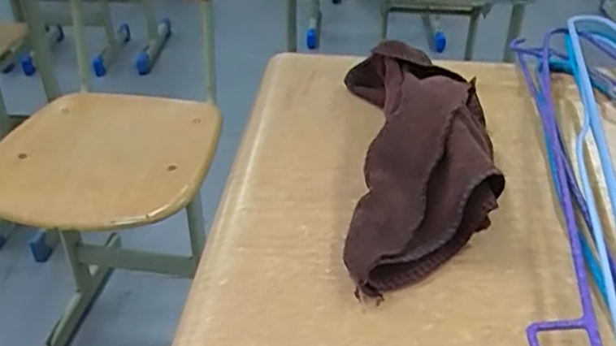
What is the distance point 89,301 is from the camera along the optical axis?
1.211m

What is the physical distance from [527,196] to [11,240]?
1.216m

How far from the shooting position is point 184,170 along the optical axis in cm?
95.9

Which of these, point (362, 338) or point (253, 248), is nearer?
point (362, 338)

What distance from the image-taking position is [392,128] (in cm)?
37.7

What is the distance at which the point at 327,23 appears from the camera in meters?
2.435

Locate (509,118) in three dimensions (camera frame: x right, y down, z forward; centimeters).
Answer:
(14.6, -3.9, 45.7)

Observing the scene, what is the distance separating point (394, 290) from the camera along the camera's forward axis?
319mm

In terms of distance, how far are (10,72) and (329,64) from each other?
4.735 feet

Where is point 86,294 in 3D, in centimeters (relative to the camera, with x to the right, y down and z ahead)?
(-43.0, 23.6, 122.9)

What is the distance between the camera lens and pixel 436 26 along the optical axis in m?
2.448

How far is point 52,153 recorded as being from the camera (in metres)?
0.994

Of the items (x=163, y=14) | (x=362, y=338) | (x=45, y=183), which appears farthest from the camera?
(x=163, y=14)

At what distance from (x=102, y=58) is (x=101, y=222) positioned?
1090 mm

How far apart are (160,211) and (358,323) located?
643 millimetres

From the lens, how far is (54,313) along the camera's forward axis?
1.203 metres

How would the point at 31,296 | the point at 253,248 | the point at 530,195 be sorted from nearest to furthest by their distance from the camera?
the point at 253,248 < the point at 530,195 < the point at 31,296

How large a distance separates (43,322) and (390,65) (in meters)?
1.017

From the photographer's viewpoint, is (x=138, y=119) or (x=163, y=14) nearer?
(x=138, y=119)

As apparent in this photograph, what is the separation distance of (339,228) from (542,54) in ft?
0.848

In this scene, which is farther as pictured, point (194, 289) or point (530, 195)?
point (530, 195)

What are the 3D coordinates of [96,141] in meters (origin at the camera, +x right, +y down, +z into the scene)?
(-0.332, -0.049, 0.993)

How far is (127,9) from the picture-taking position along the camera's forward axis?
1.803 metres
